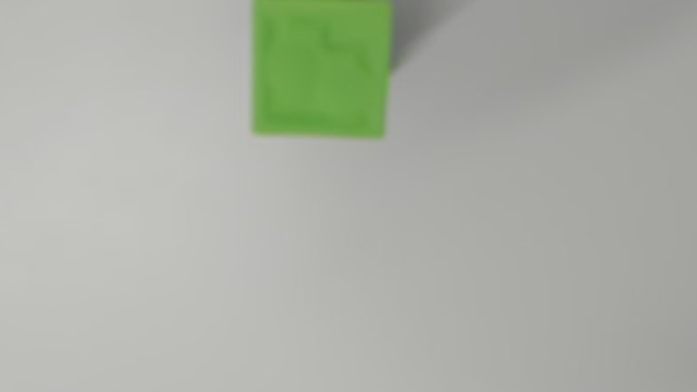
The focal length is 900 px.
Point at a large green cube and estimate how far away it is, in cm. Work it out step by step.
Position in the image: (320, 58)
Endpoints: (254, 61), (390, 61)
Apparent size = 390 - 254 = 136 px
Real size ≈ 5.3 cm
Distance from the camera = focal length * real size / apparent size = 900 * 5.3 / 136 = 35.1 cm
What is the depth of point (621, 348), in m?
0.51
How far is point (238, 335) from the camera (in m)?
0.51
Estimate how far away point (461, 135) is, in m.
0.47
